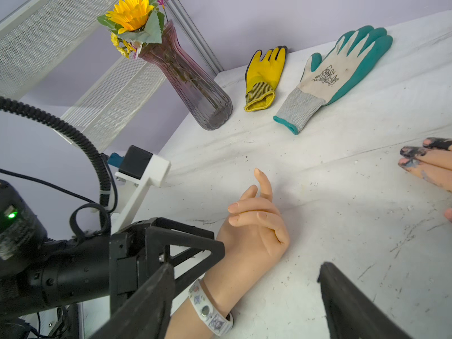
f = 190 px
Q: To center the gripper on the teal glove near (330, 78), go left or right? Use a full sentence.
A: With respect to the fingers, the teal glove near (330, 78) is located on the right.
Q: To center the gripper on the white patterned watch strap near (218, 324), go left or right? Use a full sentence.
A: With respect to the fingers, the white patterned watch strap near (218, 324) is located on the left.
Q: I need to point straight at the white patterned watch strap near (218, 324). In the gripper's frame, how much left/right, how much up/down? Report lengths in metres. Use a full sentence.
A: The sideways and vertical offset from the gripper's axis to the white patterned watch strap near (218, 324) is 0.027 m to the left and 0.132 m down.
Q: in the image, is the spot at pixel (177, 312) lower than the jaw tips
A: Yes.
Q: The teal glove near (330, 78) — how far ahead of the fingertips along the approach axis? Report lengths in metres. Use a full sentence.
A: Along the tool axis, the teal glove near (330, 78) sits beyond the tool tip by 0.296 m.
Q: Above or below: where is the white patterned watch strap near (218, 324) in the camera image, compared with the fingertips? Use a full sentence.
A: The white patterned watch strap near (218, 324) appears below the fingertips in the camera image.
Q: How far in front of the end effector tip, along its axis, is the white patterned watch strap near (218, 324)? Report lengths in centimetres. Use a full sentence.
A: Ignoring sideways offset, the white patterned watch strap near (218, 324) is ahead of the fingertips along the gripper's pointing direction by 4.2 cm.
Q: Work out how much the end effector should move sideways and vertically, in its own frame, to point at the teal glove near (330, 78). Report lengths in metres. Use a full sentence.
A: To center the teal glove near (330, 78) on the tool axis, the gripper moves 0.145 m to the right and 0.067 m up.
